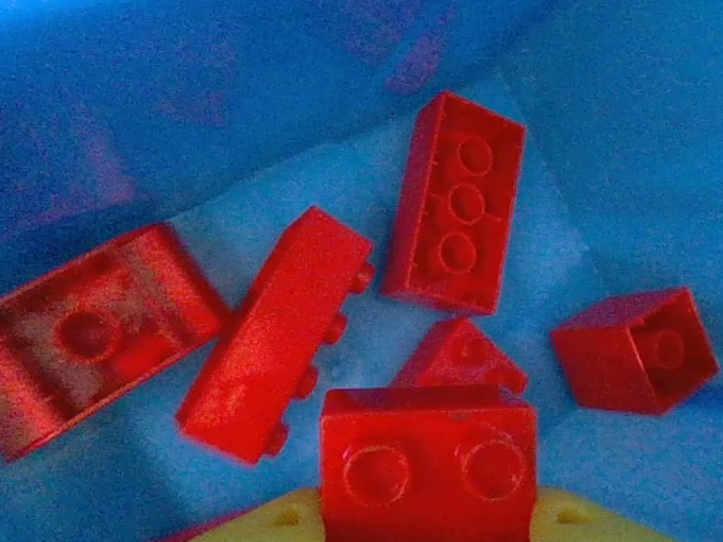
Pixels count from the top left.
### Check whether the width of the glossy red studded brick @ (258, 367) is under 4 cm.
Yes.

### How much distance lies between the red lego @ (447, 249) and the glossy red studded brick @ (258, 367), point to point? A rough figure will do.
About 7 cm.

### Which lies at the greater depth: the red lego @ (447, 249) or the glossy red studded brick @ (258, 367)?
The red lego.

